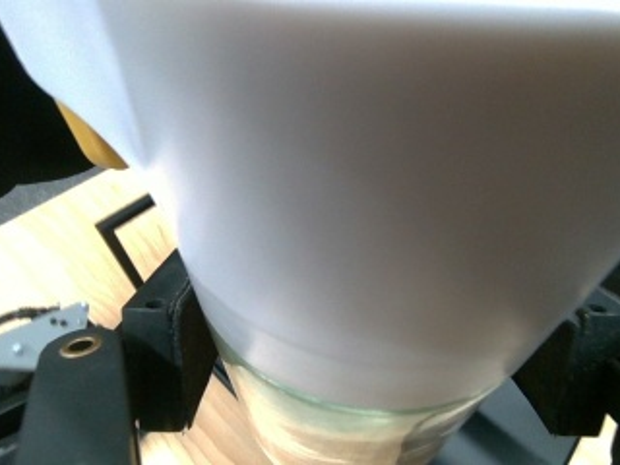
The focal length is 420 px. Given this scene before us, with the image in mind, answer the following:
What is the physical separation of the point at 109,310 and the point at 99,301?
0.75 inches

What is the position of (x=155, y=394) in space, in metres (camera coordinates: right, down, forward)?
(-0.027, 0.028, 0.074)

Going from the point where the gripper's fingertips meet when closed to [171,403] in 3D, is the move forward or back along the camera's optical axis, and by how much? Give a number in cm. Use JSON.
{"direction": "back", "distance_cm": 3.8}

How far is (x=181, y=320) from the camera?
0.072m

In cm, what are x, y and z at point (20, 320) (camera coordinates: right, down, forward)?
(-27.4, 8.4, 40.1)

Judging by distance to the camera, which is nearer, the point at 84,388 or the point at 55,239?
the point at 84,388

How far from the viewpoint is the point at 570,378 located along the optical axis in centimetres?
7.2

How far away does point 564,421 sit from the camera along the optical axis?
0.245 feet

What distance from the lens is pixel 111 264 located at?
0.484 m

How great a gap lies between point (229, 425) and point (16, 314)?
0.740 ft

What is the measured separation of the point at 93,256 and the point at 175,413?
1.547 ft

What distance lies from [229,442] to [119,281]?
0.725 feet

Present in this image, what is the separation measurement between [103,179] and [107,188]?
0.024 metres

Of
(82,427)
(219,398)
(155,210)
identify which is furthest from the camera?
(155,210)

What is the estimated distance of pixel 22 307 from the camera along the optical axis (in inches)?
17.19

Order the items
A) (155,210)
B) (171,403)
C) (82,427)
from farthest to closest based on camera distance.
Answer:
(155,210) > (171,403) > (82,427)

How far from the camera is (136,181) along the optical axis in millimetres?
578

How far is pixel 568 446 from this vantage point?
341mm

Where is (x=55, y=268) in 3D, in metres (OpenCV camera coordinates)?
(-0.285, 0.040, 0.474)

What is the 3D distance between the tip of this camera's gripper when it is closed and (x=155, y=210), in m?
0.476

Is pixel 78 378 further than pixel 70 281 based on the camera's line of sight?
No

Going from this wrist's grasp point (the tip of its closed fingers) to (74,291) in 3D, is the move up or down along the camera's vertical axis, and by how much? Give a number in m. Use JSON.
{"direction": "down", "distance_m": 0.057}

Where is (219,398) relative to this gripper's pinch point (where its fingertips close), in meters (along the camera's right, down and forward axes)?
(-0.091, 0.141, 0.263)

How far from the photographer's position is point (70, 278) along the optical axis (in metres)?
0.466

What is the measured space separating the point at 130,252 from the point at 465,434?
0.394 meters

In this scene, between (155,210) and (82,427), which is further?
(155,210)

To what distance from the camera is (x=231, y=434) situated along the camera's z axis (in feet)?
1.160
